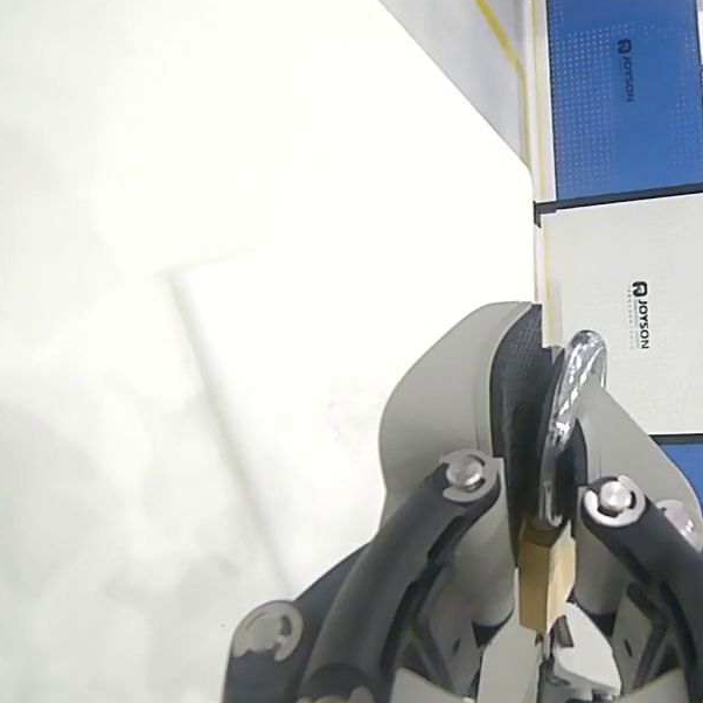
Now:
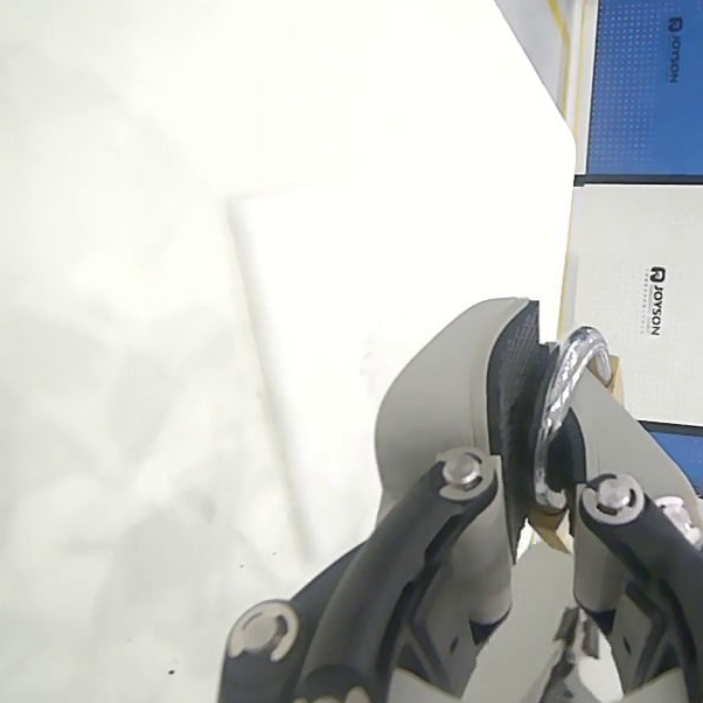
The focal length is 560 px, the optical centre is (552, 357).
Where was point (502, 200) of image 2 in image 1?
[458, 237]
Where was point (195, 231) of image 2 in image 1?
[139, 305]
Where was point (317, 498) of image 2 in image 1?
[295, 547]
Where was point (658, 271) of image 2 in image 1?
[639, 285]
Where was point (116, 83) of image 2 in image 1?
[46, 178]
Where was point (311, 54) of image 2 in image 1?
[239, 126]
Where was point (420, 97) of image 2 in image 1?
[358, 151]
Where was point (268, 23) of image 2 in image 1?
[191, 104]
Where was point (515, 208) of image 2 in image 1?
[473, 243]
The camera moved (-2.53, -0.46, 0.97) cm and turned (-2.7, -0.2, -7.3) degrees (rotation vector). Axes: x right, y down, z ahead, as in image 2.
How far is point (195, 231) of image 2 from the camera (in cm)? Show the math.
In image 1: (139, 305)
Lens distortion: too large to triangulate
Estimated depth ~ 20.8 cm
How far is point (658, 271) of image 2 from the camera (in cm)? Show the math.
In image 1: (639, 285)
Lens distortion: small
With the camera's turn undone = (639, 285) rotated by (2.7, 0.2, 7.3) degrees = (652, 270)
Shift in x = 652 - 658 = -6 px, too small to triangulate
Estimated depth ~ 323.4 cm
